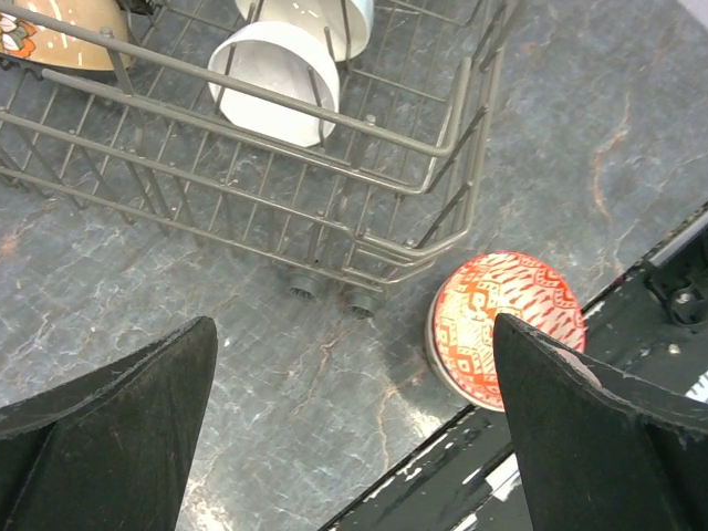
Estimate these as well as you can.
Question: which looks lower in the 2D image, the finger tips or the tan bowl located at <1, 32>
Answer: The finger tips

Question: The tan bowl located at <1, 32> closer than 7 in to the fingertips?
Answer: No

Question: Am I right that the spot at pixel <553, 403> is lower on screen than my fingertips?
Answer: Yes

